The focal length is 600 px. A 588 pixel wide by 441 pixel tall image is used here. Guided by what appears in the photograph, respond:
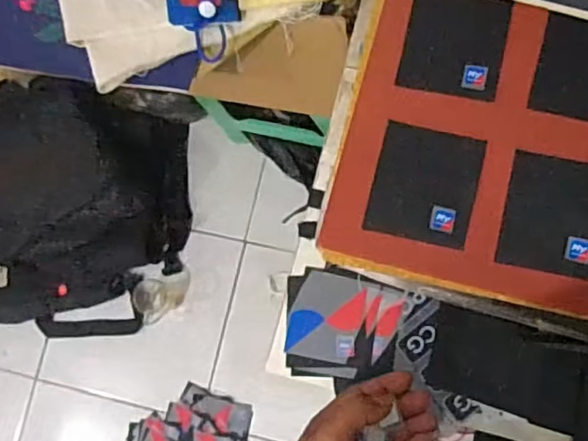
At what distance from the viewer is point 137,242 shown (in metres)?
1.410

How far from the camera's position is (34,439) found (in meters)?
1.468

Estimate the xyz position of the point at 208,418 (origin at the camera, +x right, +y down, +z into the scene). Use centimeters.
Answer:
(-16.5, 41.3, 130.1)

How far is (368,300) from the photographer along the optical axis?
64.9 cm

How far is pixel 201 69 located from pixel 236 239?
69.9 centimetres

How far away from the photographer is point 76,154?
1396 mm

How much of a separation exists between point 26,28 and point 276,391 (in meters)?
0.821

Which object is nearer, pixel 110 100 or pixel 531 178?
pixel 531 178

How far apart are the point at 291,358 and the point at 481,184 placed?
29.4 cm

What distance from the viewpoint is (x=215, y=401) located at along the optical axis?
132.2cm

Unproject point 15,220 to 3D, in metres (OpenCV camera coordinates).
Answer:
(-0.580, 0.001, 1.444)

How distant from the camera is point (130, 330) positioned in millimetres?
1417

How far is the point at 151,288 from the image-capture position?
1376mm

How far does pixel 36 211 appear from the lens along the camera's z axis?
143.0 centimetres

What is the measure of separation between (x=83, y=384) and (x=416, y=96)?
116.2cm

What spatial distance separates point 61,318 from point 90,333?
71mm

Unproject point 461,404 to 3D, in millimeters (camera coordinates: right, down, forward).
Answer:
(178, 194, 606)

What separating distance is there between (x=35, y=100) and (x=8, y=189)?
20.4cm

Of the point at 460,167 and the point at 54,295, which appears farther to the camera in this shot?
the point at 54,295

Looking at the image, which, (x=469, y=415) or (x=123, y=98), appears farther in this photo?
(x=123, y=98)

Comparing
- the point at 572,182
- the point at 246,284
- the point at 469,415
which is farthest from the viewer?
the point at 246,284

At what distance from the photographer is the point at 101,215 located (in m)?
1.402

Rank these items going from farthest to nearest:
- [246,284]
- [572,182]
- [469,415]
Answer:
[246,284]
[469,415]
[572,182]
